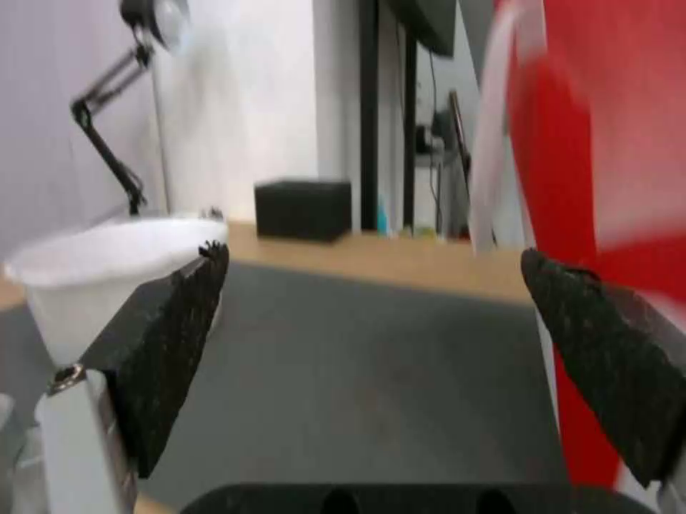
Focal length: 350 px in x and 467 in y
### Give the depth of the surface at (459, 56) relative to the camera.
The surface at (459, 56) sits 272.3 cm from the camera.

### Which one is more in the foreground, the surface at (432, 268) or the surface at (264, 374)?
For the surface at (432, 268) versus the surface at (264, 374), closer to the camera is the surface at (264, 374).

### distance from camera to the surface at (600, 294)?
The camera is separated from the surface at (600, 294) by 9.2 cm.

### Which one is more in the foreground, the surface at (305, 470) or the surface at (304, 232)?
Measured from the camera, the closer of the surface at (305, 470) and the surface at (304, 232) is the surface at (305, 470).

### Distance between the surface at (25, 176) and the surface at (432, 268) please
From the surface at (25, 176) to the surface at (432, 268) it is 119.2 cm.

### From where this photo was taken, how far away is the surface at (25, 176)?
The surface at (25, 176) is at a depth of 102.6 cm.

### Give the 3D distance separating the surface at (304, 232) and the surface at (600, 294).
The actual distance between the surface at (304, 232) and the surface at (600, 294) is close to 72.8 cm.

